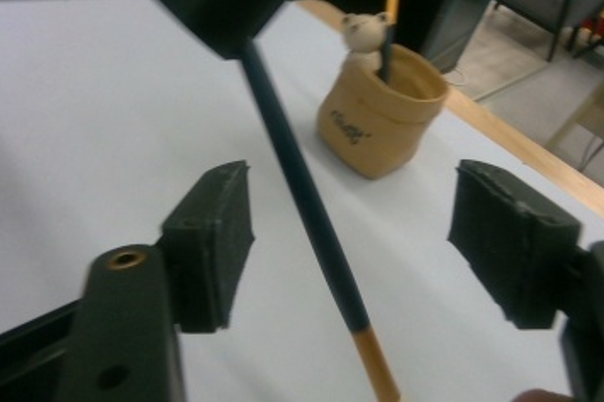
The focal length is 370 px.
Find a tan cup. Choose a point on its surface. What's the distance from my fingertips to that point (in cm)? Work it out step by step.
Where the fingertips would meet: pixel (356, 219), depth: about 11.2 cm
Tan cup: pixel (375, 117), depth: about 25.2 cm
Forward = object depth - fingertip depth = 25.2 - 11.2 = 14.0 cm
Right of the fingertips: about 2.5 cm
Down from the fingertips: about -6.1 cm
Total distance = sqrt(forward^2 + right^2 + down^2) = sqrt(14.0^2 + 2.5^2 + (-6.1)^2) = 15.5 cm
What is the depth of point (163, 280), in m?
0.061
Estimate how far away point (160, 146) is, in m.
0.256
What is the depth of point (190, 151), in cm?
25.9
